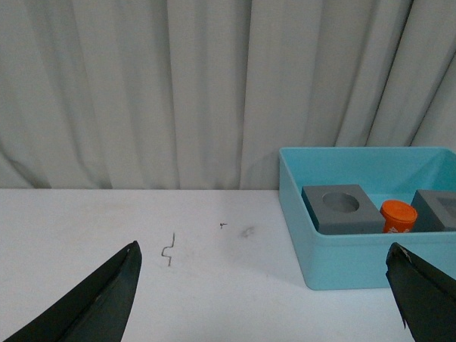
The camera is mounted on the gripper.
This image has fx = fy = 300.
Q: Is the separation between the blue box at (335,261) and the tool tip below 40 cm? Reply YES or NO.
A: YES
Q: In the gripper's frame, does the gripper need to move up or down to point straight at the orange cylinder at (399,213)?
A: down
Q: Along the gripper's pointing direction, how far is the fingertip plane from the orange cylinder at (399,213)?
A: around 0.250 m
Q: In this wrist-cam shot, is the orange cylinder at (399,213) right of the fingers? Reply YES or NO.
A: YES
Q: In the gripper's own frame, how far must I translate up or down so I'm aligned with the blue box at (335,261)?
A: down by 0.191 m
